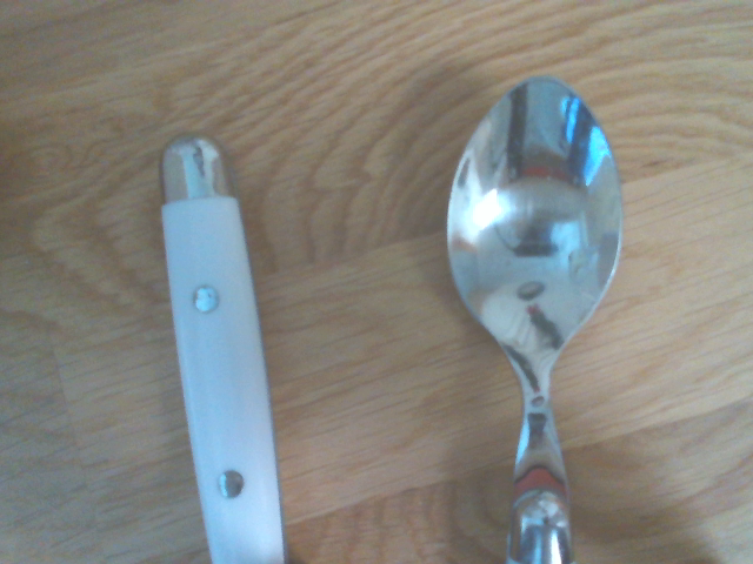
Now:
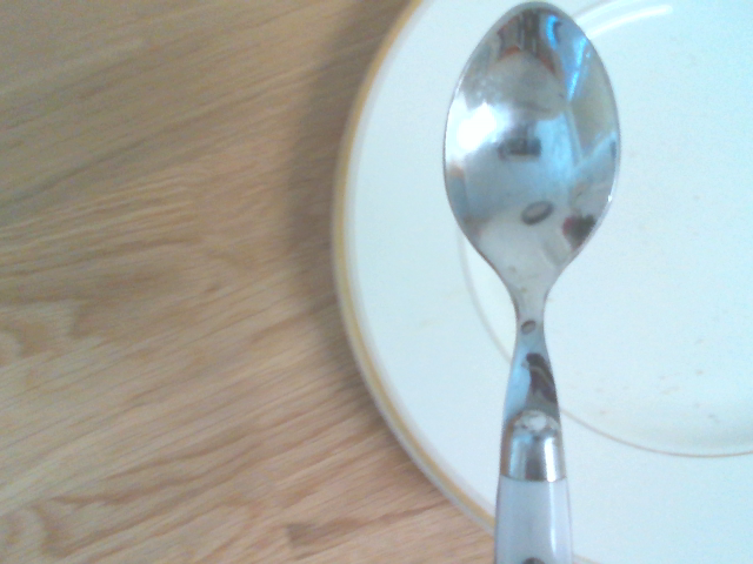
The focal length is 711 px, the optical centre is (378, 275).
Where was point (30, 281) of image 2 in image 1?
out of view
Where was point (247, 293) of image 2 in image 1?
out of view
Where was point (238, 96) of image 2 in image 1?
out of view
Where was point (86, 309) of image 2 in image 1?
out of view
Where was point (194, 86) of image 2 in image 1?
out of view
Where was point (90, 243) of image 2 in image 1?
out of view
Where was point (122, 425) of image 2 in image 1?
out of view
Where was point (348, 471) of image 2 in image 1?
out of view
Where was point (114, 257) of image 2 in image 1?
out of view
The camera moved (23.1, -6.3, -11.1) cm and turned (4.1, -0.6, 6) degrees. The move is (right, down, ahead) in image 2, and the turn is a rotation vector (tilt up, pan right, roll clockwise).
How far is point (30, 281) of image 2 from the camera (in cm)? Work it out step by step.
In image 1: out of view, so can't triangulate
Estimated depth ≈ 26.0 cm
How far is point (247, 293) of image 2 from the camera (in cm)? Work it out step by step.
In image 1: out of view, so can't triangulate
Estimated depth ≈ 26.1 cm
